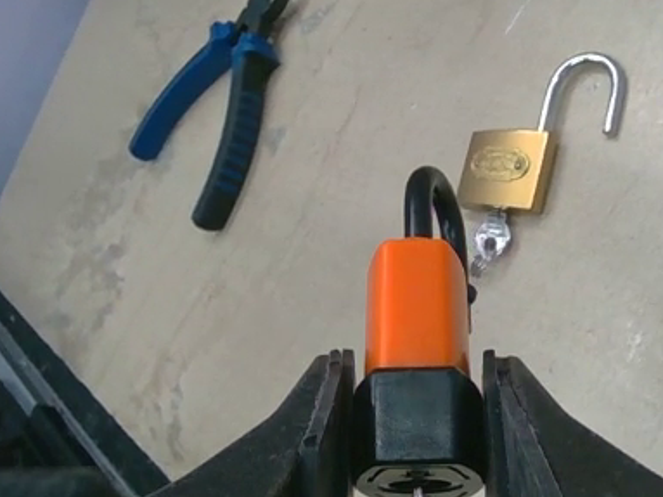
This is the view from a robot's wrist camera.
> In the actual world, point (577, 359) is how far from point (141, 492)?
Looks like 0.255 meters.
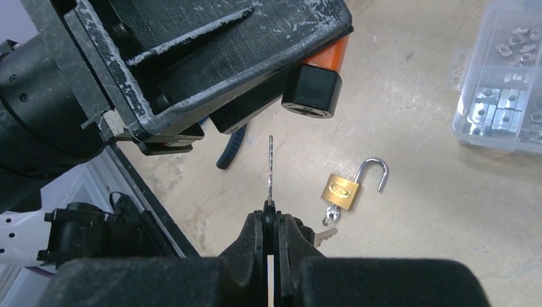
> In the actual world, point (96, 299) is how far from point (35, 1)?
Looks like 0.128 meters.
